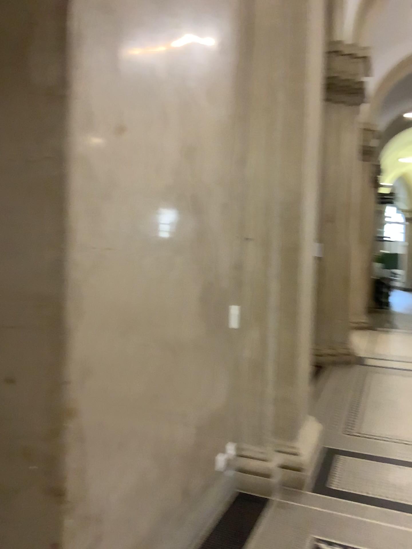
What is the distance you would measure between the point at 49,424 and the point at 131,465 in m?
0.49

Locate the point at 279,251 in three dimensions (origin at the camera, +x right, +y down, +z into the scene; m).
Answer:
(0.49, -0.15, 3.13)

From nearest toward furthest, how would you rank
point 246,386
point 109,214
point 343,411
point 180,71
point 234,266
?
point 109,214 < point 180,71 < point 234,266 < point 246,386 < point 343,411

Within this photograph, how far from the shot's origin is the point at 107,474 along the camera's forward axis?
5.40 feet

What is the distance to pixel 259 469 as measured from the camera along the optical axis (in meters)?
3.03

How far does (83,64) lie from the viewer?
1448 mm

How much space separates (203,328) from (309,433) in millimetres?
1382

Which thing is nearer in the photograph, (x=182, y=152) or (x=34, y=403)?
(x=34, y=403)

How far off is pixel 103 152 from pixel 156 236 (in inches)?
18.4

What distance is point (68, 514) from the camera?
1466 millimetres

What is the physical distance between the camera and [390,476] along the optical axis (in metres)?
3.33

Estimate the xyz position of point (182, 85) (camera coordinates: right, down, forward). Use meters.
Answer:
(-0.11, -0.85, 2.10)

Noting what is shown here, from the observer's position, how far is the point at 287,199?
123 inches

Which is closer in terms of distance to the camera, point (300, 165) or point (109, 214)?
point (109, 214)

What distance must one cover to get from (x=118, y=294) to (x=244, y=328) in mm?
1490

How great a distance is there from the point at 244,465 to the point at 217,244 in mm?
1504

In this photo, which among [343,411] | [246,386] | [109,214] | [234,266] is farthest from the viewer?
[343,411]

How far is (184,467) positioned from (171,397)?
0.43m

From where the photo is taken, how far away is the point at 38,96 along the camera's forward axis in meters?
1.43

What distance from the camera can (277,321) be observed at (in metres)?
3.13

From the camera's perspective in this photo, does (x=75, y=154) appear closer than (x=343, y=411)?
Yes

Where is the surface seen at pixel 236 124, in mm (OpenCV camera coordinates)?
(178, -906, 2805)

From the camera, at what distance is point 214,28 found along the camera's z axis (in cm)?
242
